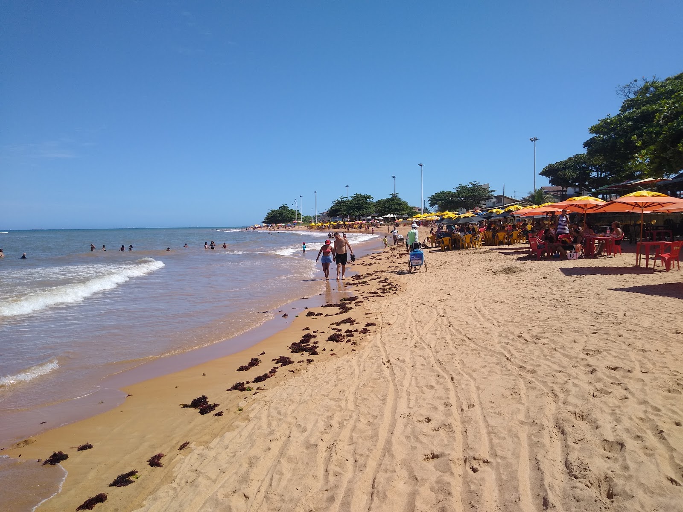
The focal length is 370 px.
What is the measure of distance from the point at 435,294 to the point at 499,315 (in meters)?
2.63

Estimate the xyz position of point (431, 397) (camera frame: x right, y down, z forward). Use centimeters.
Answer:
(92, 145, 372)

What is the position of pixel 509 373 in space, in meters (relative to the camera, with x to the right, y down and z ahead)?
(1.82, 1.28, 3.98)

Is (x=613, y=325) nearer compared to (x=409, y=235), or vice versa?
(x=613, y=325)

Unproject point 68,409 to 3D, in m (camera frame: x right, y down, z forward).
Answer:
(-3.33, 1.87, 4.46)

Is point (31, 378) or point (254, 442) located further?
point (31, 378)

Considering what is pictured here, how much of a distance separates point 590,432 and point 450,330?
3.05 m

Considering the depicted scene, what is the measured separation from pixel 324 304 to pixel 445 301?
3240mm

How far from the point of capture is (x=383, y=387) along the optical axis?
13.5 ft

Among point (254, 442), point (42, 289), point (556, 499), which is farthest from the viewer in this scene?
point (42, 289)

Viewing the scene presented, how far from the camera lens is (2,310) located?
945 centimetres

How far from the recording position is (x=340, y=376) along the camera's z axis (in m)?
4.63

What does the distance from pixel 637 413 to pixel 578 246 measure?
35.8 ft

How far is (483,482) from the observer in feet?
8.17

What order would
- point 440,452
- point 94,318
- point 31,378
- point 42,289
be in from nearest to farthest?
point 440,452 → point 31,378 → point 94,318 → point 42,289

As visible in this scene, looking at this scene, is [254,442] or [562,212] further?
[562,212]

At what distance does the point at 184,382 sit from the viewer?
5098 mm

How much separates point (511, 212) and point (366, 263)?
342 inches

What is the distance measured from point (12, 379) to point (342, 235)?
922 centimetres

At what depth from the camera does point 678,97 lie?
14.7 m

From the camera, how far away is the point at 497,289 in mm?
8508

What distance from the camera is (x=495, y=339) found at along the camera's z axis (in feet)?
16.7

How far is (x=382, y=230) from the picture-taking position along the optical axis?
69.8 m
